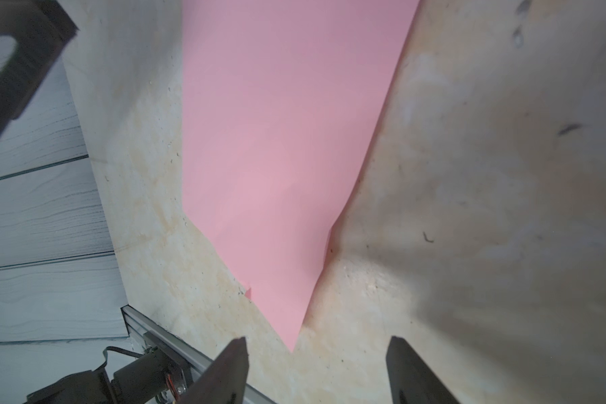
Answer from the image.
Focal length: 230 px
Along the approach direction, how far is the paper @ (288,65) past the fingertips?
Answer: Approx. 7.5 cm.
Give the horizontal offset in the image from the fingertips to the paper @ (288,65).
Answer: 1.7 cm left.
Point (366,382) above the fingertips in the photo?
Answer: No.
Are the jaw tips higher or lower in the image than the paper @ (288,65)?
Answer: Lower.
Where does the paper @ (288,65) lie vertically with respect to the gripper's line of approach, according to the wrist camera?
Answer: 10.0 cm up.
